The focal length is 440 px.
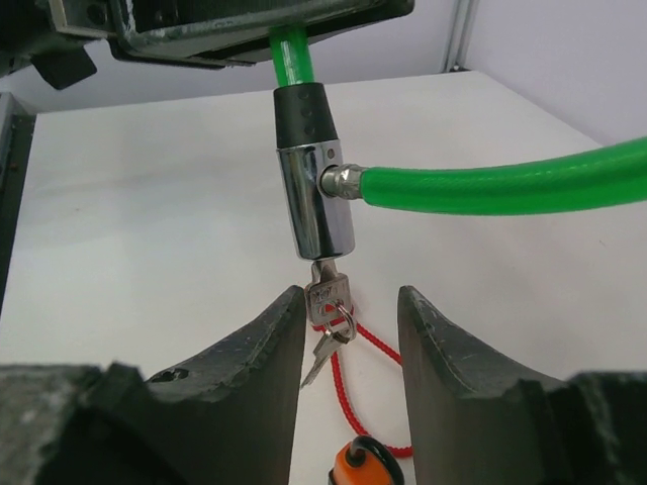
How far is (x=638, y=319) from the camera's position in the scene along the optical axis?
34.9cm

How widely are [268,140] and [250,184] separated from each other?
98mm

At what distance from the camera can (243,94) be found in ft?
2.129

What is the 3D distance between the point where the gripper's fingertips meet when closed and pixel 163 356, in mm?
212

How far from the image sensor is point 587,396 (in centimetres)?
3.2

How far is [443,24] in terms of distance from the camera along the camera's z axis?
78.2 cm

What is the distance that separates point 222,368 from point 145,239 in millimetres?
353

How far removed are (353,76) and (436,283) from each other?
530 mm

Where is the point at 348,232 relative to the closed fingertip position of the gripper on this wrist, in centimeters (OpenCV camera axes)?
(-0.1, -2.1, -0.4)

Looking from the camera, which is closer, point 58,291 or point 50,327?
point 50,327

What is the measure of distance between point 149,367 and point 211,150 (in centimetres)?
29.5

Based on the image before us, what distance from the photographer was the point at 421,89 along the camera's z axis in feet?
2.294

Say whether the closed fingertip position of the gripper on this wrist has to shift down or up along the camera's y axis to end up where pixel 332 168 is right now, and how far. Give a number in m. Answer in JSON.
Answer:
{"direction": "up", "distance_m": 0.041}

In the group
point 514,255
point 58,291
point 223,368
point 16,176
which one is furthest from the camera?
point 16,176

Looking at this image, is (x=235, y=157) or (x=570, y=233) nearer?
(x=570, y=233)

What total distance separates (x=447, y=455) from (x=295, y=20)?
11.9cm

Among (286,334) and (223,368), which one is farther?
(286,334)

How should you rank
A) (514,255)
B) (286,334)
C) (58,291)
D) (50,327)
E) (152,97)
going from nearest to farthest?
(286,334), (50,327), (58,291), (514,255), (152,97)

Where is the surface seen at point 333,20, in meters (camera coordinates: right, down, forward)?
(0.003, -0.069, 0.135)

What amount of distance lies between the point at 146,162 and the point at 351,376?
347 millimetres

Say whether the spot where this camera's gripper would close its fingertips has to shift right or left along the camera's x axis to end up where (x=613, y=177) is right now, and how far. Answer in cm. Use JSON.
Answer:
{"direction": "right", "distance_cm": 4.3}

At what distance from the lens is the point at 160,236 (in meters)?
0.407

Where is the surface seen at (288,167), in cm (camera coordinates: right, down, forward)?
(-1.1, -2.4, 14.0)

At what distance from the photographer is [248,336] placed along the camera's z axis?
9.9 cm

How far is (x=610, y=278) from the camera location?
0.386 meters

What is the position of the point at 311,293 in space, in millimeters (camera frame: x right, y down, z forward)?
(-4, 17, 150)

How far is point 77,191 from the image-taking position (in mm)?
453
